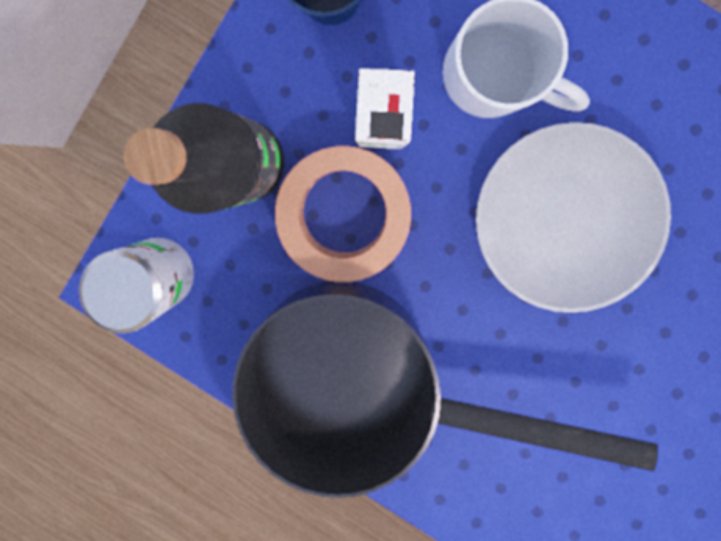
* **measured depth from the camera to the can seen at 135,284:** 60 cm
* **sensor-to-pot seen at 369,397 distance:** 73 cm
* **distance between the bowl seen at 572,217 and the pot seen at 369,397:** 25 cm
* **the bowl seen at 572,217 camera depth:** 71 cm
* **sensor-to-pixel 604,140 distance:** 68 cm
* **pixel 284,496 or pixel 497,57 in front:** Pixel 497,57
